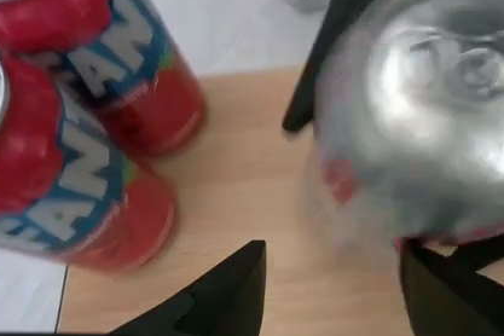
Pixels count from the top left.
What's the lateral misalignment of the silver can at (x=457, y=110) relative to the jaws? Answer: 0.025 metres right or so.
